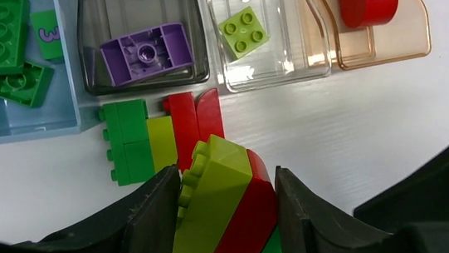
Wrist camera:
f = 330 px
Q: Were both items moved onto the same ray from the camera without changing their distances, which would be the occluded one, the yellow-green brick near (217, 178) or the small green brick near (243, 32)?
A. the yellow-green brick B. the small green brick
A: B
Q: Starting at the camera, which would the arm touch after the shorter straight move, the small green brick near (243, 32) or the yellow-green brick near (217, 178)?
A. the yellow-green brick B. the small green brick
A: A
